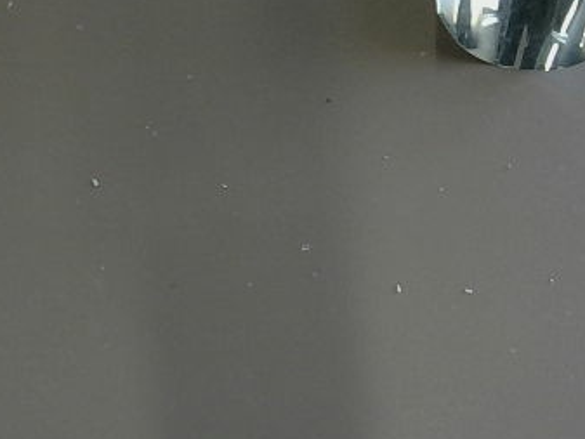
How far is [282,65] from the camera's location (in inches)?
13.11

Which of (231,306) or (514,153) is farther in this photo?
(231,306)

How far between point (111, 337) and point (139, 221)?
0.174 ft

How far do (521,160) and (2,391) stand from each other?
248 mm

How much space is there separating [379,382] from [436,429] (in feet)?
0.101

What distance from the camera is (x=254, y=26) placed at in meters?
0.333

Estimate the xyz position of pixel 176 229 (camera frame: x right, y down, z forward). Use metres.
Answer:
(-0.050, 0.004, 0.348)

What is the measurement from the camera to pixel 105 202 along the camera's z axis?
352 mm

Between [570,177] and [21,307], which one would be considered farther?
[21,307]

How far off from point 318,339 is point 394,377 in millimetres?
36

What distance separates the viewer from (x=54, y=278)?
14.17 inches

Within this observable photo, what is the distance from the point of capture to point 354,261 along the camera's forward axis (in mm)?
337

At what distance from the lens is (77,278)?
35.8cm

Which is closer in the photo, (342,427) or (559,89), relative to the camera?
(559,89)

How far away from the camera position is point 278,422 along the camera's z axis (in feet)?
1.149

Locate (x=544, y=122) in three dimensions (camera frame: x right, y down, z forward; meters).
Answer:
(0.102, -0.039, 0.317)

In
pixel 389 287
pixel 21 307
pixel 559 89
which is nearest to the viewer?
pixel 559 89

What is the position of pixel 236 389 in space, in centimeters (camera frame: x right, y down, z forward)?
(-2.4, 7.3, 35.2)

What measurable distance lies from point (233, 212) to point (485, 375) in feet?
0.412

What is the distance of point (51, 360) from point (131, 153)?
99 millimetres

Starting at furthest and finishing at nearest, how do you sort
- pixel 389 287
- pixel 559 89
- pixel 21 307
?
pixel 21 307 > pixel 389 287 > pixel 559 89

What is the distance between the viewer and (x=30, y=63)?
351 mm

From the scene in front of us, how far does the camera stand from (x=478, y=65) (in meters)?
0.319
